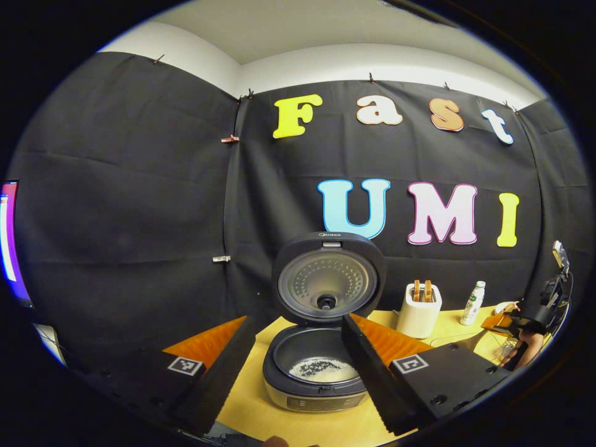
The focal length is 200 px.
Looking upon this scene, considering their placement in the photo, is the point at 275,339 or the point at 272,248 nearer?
the point at 275,339

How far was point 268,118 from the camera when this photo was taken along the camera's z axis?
101.8 centimetres

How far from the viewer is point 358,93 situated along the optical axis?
2.781 ft

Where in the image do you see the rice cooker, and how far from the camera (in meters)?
(321, 372), 0.337 meters

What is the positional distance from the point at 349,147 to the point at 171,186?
2.779ft

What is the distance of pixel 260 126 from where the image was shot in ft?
3.389

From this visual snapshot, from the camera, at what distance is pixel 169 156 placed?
69.0cm

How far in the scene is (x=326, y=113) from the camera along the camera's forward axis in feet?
2.988

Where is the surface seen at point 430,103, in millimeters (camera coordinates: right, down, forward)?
(725, -751, 705)

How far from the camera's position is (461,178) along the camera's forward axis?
0.683 m

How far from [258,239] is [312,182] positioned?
43.9cm

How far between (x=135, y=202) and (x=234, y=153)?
26.35 inches

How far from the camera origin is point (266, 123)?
1021mm

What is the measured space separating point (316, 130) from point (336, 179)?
0.329m

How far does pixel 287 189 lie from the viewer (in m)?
0.985

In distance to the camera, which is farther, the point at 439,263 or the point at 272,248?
the point at 272,248

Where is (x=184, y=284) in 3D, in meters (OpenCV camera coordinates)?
(-0.518, 0.314, 0.756)

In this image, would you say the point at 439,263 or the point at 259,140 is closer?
the point at 439,263
